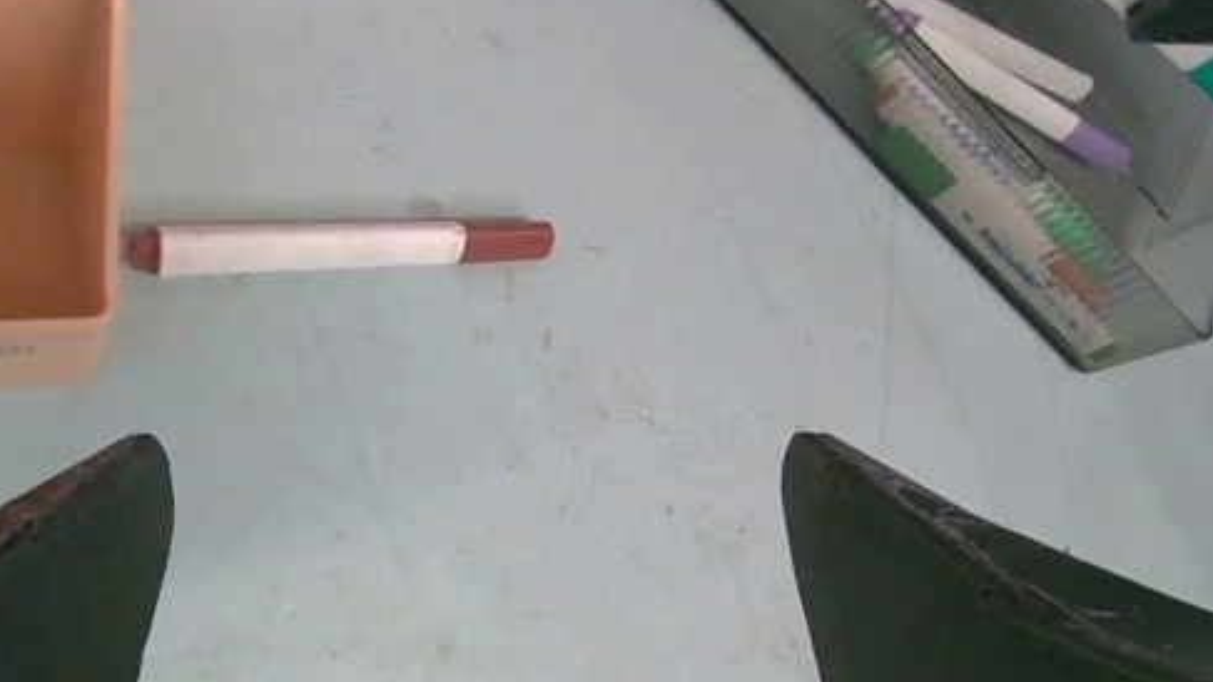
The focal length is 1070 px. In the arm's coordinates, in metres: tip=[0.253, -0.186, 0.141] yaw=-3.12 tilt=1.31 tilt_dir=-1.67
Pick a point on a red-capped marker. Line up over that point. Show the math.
Red-capped marker: pixel (222, 250)
Spot straight below the gripper: (255, 599)
Offset right in the picture ≈ -0.017 m
Offset up in the picture ≈ 0.087 m
Picture right, in the arm's axes = (cos(yaw), sin(yaw)) = (cos(-3.12), sin(-3.12)) = (-1.000, -0.022)
Picture up, in the arm's axes = (-sin(yaw), cos(yaw)) = (0.022, -1.000)
Move = offset right × picture right + offset up × picture up = -0.017 × (-1.000, -0.022) + 0.087 × (0.022, -1.000) = (0.019, -0.087) m
Target = tip + move = (0.253, -0.186) + (0.019, -0.087) = (0.272, -0.273) m
Length of the move = √(0.019² + (-0.087)²) = 0.089 m
Already lined up (within 0.02 m)? 0.089 ≥ 0.02, so no
